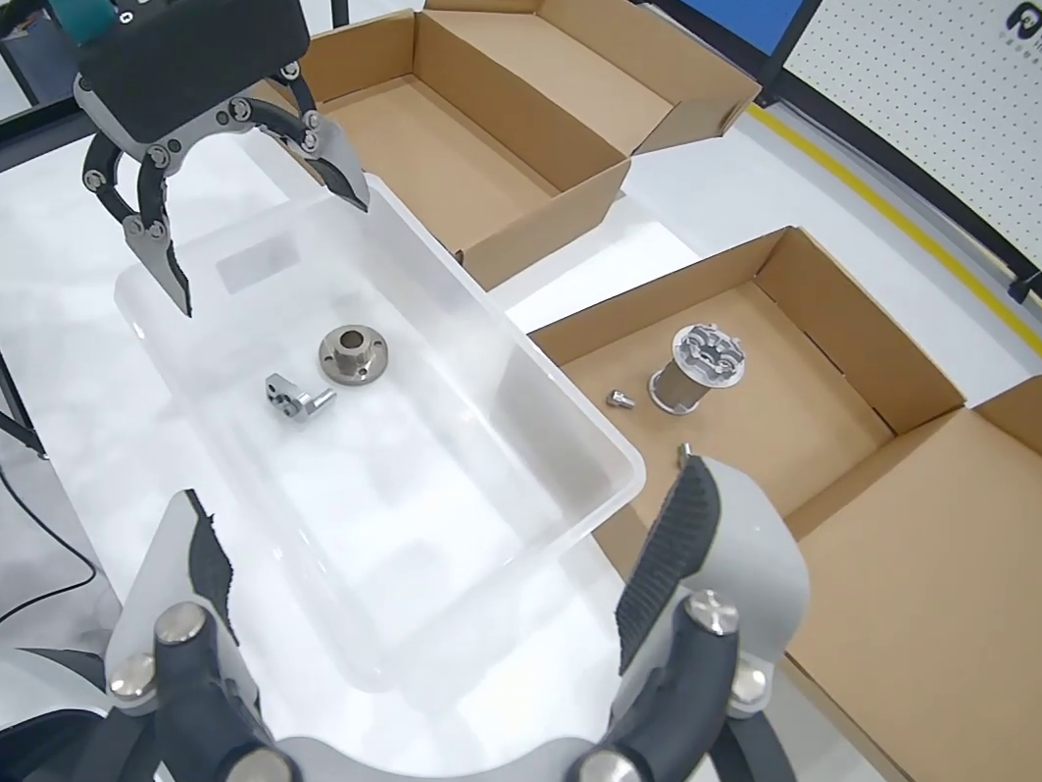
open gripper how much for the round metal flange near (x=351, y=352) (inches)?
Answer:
My estimate is 2.2 in.
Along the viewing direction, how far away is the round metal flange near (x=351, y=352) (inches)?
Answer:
It's about 14.5 in away.
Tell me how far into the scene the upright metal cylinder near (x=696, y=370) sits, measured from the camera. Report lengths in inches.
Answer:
Looks like 13.8 in.
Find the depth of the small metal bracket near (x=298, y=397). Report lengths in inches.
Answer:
The camera is 13.7 in from the small metal bracket near (x=298, y=397).
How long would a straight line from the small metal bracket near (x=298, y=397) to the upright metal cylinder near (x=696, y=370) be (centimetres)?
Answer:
About 29.9 cm.
